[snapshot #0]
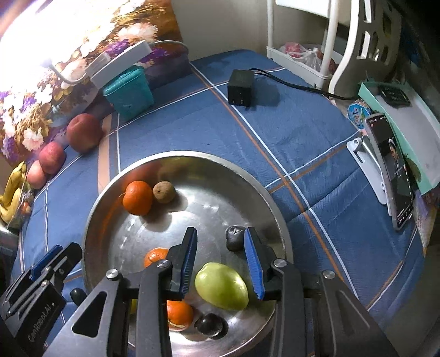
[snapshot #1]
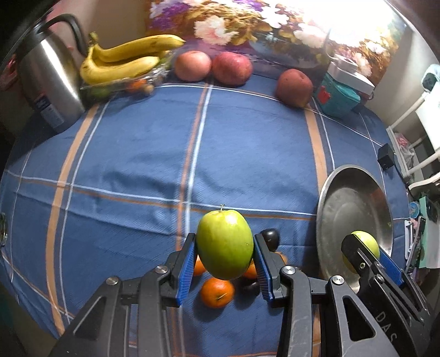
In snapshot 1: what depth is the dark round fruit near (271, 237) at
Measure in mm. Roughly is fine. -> Depth: 186 mm.
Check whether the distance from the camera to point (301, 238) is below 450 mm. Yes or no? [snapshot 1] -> yes
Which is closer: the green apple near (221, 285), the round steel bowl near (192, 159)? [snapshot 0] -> The green apple is in front.
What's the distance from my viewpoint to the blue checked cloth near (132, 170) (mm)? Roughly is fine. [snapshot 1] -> That's 210 mm.
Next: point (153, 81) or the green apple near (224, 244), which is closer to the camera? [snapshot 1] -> The green apple near (224, 244), by the look of it.
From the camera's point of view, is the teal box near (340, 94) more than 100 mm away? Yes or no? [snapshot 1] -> yes
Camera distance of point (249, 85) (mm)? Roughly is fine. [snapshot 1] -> Maybe 292 mm.
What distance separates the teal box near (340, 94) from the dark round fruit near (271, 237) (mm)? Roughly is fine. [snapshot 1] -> Close to 320 mm.
